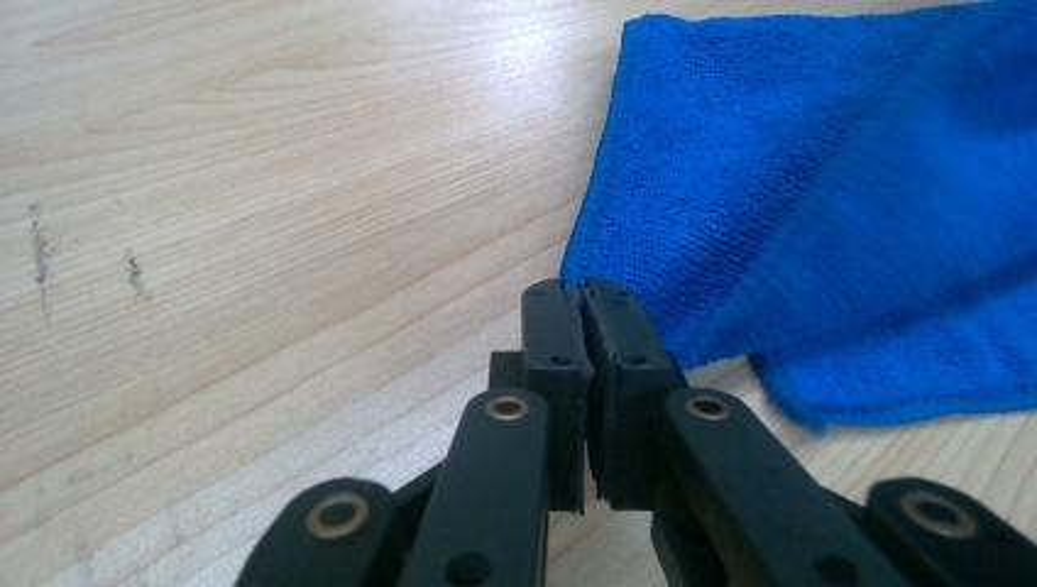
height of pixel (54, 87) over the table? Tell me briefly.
Relative to the table, the height of pixel (54, 87) is 0.000 m.
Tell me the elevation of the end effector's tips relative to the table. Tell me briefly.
To bring its tips level with the table, the hand must descend 0.019 m.
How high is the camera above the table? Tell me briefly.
The lens's height over the table is 0.120 m.
